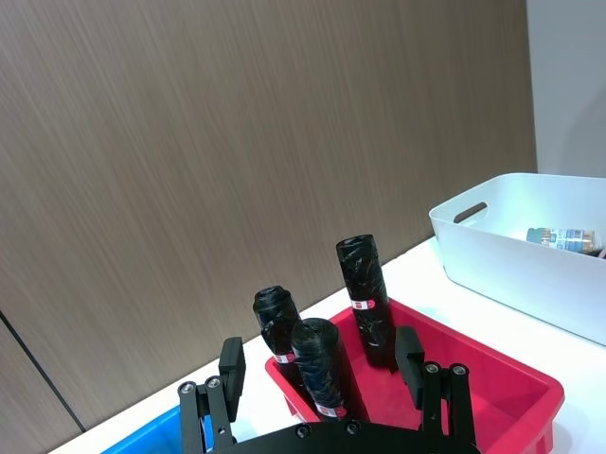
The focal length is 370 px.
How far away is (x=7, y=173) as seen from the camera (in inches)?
16.76

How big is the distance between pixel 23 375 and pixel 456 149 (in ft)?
2.578

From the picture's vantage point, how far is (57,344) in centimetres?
47.9

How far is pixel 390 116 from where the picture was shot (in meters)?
0.648

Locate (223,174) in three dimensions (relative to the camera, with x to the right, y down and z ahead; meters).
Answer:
(-0.116, -0.068, 0.538)

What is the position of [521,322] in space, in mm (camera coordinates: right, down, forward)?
(275, 127, 470)

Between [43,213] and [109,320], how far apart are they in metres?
0.163

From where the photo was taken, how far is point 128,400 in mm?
533

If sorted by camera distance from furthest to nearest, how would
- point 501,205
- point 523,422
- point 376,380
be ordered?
point 501,205 > point 376,380 > point 523,422

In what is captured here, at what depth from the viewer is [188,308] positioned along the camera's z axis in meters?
0.550

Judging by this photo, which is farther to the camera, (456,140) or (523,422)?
(456,140)

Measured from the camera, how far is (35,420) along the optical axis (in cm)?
48.2

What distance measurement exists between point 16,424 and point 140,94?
17.74 inches

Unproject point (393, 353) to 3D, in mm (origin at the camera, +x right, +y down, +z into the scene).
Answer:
(107, 158, 446)

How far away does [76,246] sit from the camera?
47.0 centimetres

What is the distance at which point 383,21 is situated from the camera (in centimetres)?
60.6

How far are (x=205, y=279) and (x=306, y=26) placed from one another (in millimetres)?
404

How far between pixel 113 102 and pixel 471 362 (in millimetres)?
506

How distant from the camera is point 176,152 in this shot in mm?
504

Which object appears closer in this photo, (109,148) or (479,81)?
(109,148)

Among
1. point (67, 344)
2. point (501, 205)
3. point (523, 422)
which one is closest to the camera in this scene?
point (523, 422)

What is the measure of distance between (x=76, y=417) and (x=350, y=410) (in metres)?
0.416

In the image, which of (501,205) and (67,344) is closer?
(67,344)
